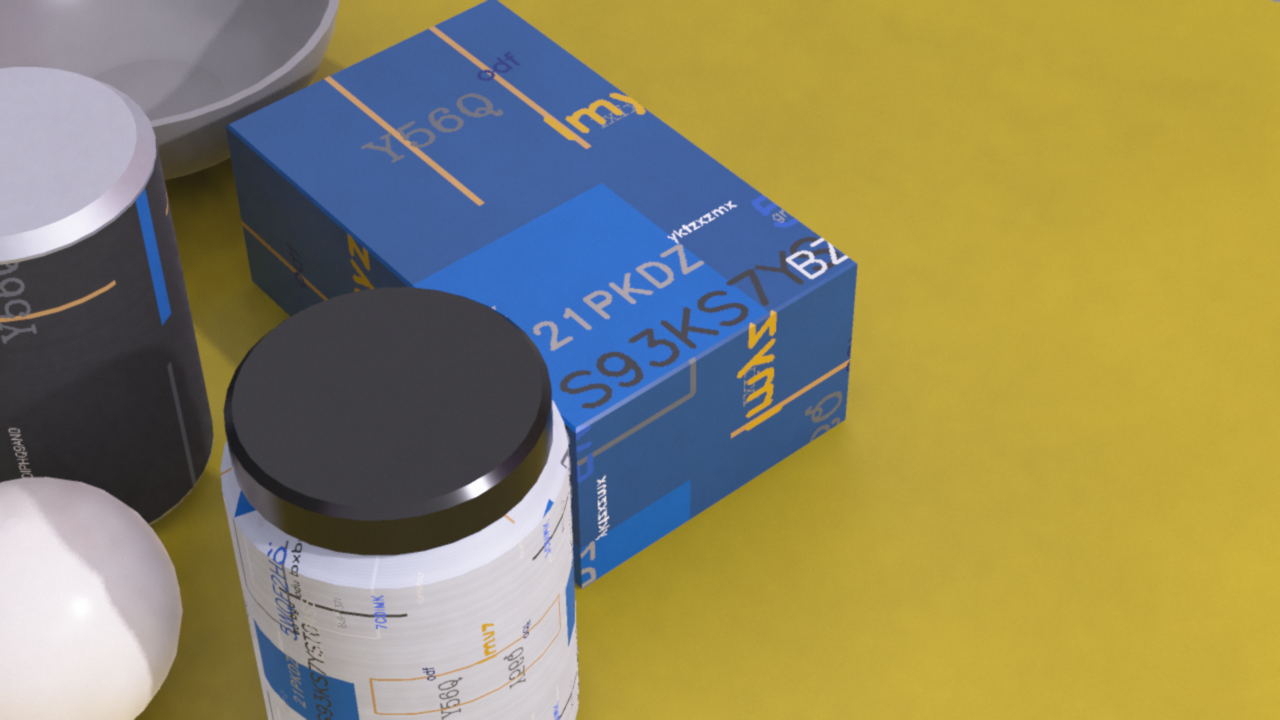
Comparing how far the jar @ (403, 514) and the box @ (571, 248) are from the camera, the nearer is the jar.
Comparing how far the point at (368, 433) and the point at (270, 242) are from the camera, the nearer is the point at (368, 433).
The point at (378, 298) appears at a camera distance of 51.2 centimeters.
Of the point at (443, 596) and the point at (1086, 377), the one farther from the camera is the point at (1086, 377).
